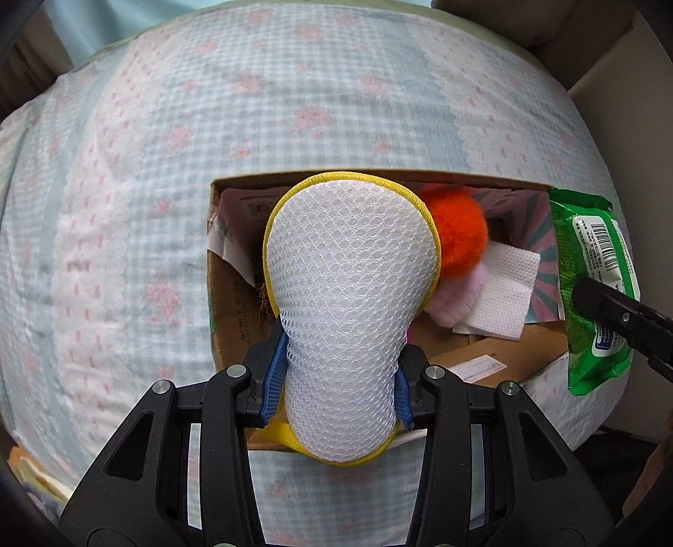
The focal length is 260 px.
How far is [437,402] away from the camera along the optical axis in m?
0.064

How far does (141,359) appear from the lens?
0.673ft

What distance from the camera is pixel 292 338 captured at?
0.090 meters

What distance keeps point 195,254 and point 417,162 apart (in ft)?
0.876

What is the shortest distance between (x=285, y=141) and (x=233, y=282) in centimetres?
17.9

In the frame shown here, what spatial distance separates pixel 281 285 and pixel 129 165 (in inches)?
12.59

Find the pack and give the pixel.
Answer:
[593, 269]

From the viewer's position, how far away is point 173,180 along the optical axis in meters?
0.245

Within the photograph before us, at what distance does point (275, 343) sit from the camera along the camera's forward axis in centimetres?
9.0

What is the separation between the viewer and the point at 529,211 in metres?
0.232

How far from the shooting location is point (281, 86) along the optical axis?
28.1 cm

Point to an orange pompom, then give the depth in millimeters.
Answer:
[460, 235], 174 millimeters

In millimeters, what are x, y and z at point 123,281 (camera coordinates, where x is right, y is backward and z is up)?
(-242, -218, -26)

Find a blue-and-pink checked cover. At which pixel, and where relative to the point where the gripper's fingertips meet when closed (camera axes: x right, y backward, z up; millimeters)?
(210, 126), offset (-156, -131, 197)

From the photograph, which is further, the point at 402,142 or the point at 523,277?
the point at 402,142

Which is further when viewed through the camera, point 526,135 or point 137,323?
point 526,135

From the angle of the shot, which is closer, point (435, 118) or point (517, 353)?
point (517, 353)

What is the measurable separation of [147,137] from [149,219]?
5.00 inches

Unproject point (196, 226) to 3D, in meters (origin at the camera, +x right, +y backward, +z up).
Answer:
(-0.146, -0.240, 0.033)

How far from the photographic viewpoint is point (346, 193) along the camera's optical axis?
0.083 meters

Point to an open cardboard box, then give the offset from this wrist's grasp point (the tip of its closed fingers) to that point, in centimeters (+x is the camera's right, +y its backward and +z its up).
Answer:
(222,311), offset (-7.0, -1.4, 0.2)
